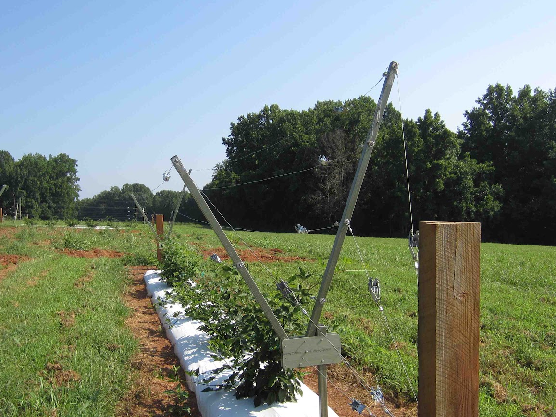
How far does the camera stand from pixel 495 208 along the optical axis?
112 ft

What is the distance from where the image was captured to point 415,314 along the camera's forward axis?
22.0 ft

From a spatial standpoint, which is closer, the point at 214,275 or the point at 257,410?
the point at 257,410

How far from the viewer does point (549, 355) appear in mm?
4967

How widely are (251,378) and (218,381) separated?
583 millimetres

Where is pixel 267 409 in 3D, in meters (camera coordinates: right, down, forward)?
(-0.07, 1.43, 3.27)

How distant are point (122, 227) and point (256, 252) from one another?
12508 millimetres

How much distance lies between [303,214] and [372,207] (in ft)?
36.5

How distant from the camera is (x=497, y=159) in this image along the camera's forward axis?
3988 cm

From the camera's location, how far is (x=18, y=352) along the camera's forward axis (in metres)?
4.26

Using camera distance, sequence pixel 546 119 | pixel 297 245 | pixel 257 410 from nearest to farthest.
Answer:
pixel 257 410 < pixel 297 245 < pixel 546 119

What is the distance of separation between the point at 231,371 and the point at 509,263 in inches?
417

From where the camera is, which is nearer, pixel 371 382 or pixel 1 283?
pixel 371 382

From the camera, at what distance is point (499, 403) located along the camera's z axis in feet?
12.5

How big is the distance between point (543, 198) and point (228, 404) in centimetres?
3671

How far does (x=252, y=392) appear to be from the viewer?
11.3 feet

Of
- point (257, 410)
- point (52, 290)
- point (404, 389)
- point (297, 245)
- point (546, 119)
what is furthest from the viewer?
point (546, 119)

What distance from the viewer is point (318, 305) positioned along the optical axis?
2887 mm

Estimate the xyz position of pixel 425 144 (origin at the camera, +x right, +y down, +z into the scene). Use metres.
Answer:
(10.14, -4.37, 33.55)

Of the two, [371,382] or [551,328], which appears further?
[551,328]

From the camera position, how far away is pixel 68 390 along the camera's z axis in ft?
11.1

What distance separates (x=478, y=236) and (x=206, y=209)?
200 cm

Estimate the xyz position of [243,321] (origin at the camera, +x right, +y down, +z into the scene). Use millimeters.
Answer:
(-267, 865, 3535)
